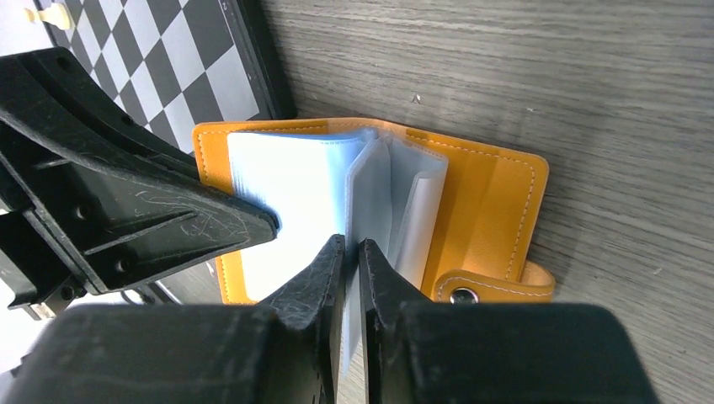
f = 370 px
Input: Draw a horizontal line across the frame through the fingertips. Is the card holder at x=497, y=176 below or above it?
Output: The card holder at x=497, y=176 appears above the fingertips in the frame.
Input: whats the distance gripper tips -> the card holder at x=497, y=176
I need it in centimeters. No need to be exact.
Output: Close to 6 cm.
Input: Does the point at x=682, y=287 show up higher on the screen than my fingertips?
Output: No.
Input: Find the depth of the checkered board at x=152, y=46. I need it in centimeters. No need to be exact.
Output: About 24 cm.
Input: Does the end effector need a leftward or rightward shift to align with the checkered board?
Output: For the checkered board, it's left.
